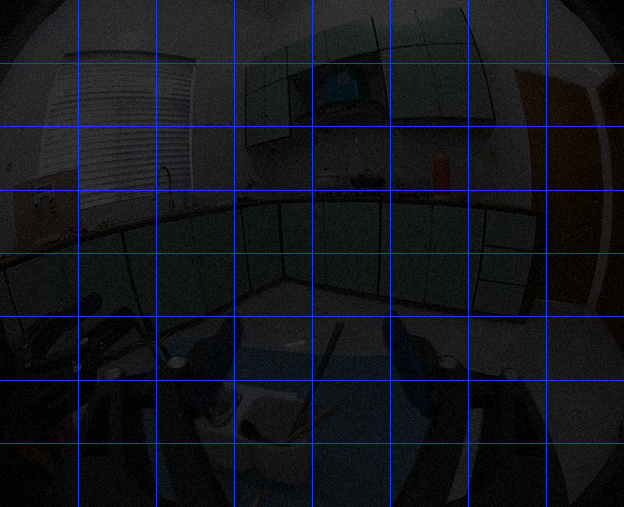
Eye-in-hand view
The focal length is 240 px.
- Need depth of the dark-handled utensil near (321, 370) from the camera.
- ~0.227 metres
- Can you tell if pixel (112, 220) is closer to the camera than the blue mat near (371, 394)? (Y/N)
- N
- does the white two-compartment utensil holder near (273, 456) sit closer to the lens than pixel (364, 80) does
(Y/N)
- Y
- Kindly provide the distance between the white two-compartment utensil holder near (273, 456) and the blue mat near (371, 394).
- ~0.240 metres
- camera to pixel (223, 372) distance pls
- ~0.096 metres
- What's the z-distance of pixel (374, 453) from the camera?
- ~0.244 metres
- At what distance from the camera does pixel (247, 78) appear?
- ~2.061 metres
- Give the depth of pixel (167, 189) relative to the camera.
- ~1.671 metres
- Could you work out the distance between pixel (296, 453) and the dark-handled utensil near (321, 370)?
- ~0.097 metres
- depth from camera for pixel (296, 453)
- ~0.180 metres
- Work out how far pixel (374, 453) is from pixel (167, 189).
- ~2.097 metres
